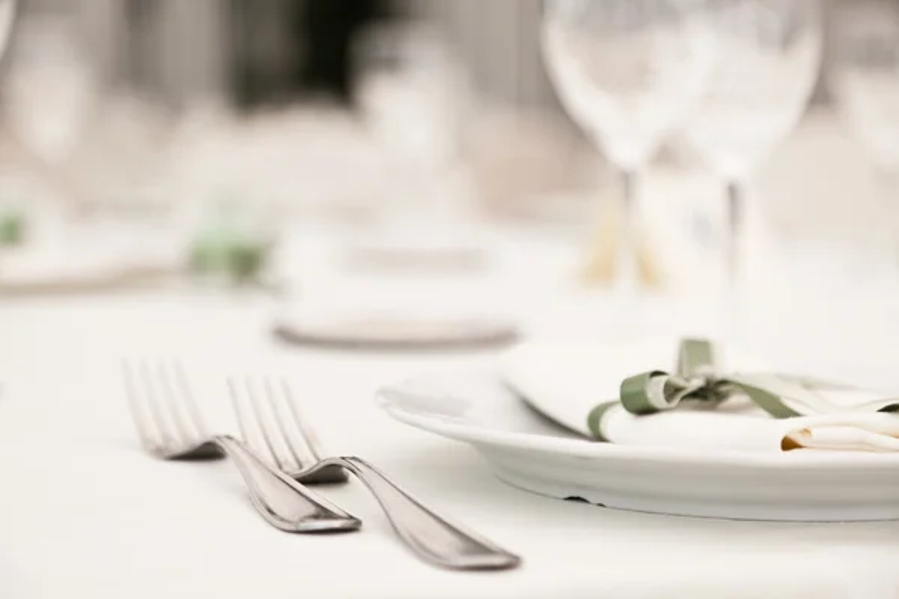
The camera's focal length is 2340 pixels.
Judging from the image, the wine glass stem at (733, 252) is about 0.09 metres long.
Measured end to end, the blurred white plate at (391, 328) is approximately 0.15 metres.
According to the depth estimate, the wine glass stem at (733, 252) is 1.39 metres from the camera.
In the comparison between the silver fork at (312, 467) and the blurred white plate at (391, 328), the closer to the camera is the silver fork.
